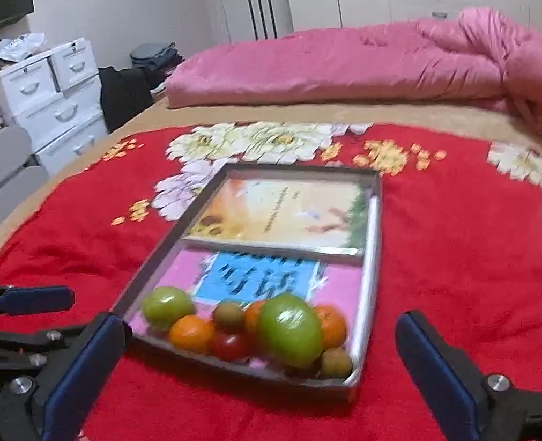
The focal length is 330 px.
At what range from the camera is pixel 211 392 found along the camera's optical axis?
24.0 cm

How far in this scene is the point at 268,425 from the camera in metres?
0.213

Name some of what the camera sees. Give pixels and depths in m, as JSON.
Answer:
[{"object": "large green mango", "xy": [290, 330], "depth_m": 0.211}, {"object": "grey tray", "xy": [365, 329], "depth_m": 0.240}]

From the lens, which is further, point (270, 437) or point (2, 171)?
point (2, 171)

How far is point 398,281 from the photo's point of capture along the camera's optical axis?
30.0 cm

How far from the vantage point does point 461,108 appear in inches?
25.53

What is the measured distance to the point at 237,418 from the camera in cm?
22.1

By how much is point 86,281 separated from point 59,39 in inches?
76.16

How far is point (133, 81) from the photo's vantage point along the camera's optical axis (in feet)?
5.223

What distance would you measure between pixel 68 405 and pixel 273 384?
184 millimetres

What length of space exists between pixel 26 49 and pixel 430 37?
1.682 metres

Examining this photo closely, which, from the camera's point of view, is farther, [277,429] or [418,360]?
[277,429]

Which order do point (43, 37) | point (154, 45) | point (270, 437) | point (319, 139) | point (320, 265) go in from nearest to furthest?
point (270, 437) < point (320, 265) < point (319, 139) < point (43, 37) < point (154, 45)

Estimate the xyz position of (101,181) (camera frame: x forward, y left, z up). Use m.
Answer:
(0.555, 0.316, 0.073)

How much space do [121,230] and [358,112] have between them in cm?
54.0

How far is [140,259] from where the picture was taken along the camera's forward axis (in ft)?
1.244

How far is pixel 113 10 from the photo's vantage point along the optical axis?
182.2cm

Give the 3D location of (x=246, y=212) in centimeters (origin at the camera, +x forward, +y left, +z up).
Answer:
(41.7, 3.1, 1.0)
